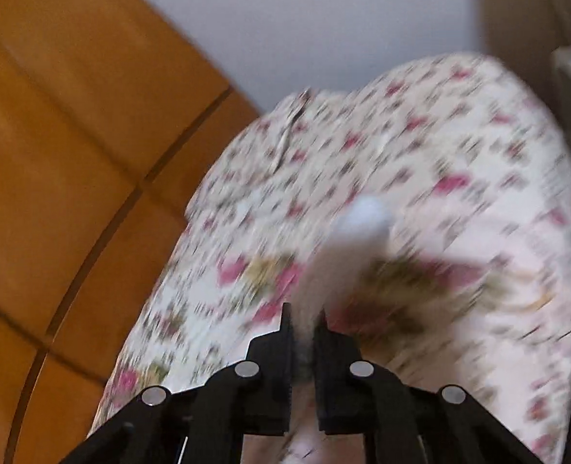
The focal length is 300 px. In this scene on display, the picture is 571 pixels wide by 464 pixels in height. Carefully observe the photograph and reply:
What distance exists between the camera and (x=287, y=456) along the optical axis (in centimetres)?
14.7

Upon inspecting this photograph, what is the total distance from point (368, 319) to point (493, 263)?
95 mm

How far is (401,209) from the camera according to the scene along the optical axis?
237 mm

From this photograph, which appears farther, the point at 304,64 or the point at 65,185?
the point at 304,64

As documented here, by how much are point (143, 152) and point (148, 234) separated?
0.18 meters

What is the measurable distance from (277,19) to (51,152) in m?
0.56

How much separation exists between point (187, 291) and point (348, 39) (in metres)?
0.58

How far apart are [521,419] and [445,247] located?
12.9 centimetres

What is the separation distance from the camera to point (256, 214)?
404 millimetres

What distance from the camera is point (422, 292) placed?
0.18m

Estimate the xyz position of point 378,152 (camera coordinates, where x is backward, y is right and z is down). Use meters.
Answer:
(-0.308, 0.102, -0.088)

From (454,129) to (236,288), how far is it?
28.9 centimetres

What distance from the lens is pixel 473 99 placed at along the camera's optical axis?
0.863 feet

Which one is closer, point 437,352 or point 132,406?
point 132,406

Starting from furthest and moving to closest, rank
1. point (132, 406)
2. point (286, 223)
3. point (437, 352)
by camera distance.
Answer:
1. point (286, 223)
2. point (437, 352)
3. point (132, 406)

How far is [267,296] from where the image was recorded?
0.901ft

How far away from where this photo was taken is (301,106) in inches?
20.66

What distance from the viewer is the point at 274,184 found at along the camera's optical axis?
1.399ft

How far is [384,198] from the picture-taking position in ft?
0.85

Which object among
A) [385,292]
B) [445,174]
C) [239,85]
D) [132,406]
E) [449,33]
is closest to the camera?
[132,406]

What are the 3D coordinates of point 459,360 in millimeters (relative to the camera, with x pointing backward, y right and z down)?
(-135, 97, 72)

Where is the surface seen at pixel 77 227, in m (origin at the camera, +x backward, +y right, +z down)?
(-0.475, -0.402, -0.011)

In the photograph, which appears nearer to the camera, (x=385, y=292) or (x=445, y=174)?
(x=385, y=292)
